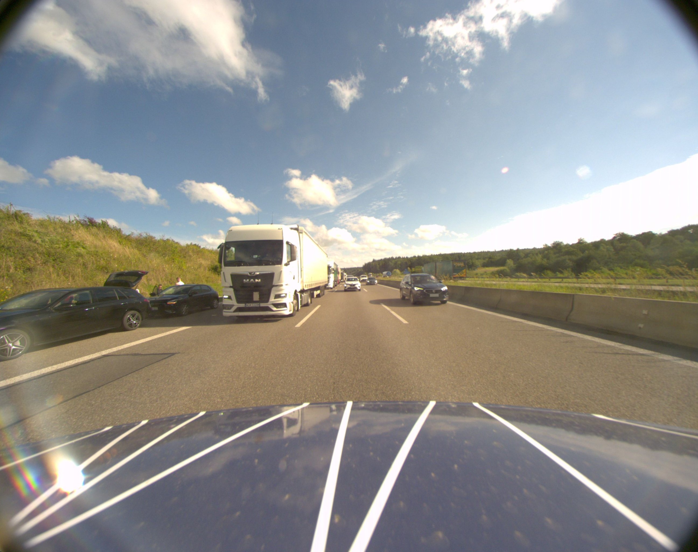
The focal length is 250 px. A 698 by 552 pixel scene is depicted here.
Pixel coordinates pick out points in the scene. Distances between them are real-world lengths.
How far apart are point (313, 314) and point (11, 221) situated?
856 inches

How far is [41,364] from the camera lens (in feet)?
17.5

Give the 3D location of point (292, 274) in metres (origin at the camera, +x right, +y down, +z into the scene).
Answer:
(-2.30, -0.17, 9.79)

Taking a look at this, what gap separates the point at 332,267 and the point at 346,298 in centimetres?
1430

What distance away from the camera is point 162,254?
88.1ft

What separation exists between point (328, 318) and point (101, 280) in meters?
16.3

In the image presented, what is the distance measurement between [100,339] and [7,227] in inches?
535

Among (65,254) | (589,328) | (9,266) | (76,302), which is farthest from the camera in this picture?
(65,254)

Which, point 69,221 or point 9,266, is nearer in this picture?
point 9,266

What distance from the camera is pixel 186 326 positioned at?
364 inches

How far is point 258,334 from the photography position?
7565 mm

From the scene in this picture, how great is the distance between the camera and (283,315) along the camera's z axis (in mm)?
8776

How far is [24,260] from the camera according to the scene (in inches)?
514

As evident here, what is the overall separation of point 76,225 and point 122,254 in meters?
5.08

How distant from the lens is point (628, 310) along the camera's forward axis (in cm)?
591

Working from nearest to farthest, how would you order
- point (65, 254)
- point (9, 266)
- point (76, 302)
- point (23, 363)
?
point (23, 363)
point (76, 302)
point (9, 266)
point (65, 254)

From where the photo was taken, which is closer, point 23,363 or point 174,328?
point 23,363

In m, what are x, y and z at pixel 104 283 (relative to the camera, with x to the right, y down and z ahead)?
(-15.81, 0.30, 15.75)

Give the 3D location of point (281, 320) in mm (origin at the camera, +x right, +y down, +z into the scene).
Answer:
(-2827, 1703, 10109)

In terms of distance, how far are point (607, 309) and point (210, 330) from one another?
11.7 meters

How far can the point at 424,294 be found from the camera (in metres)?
13.1

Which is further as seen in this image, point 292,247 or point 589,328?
point 292,247

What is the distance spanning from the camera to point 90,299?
22.9 ft
